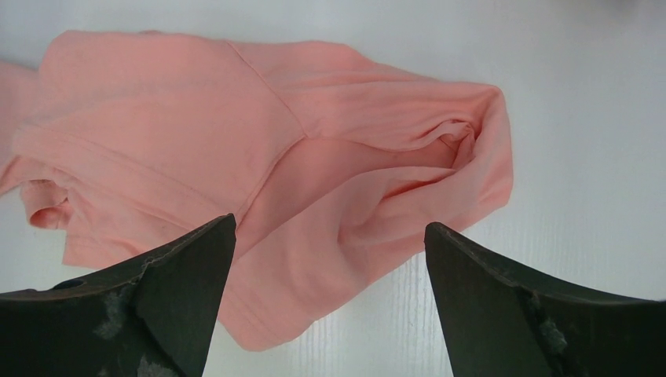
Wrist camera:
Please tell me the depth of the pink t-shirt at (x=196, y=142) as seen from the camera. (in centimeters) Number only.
25.0
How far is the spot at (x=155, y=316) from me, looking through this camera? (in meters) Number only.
0.085
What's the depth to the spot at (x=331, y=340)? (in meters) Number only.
0.268
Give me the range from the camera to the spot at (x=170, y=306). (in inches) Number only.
3.6
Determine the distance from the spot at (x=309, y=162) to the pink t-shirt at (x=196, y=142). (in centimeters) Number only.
8.5
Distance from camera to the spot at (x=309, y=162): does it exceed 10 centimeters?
Yep
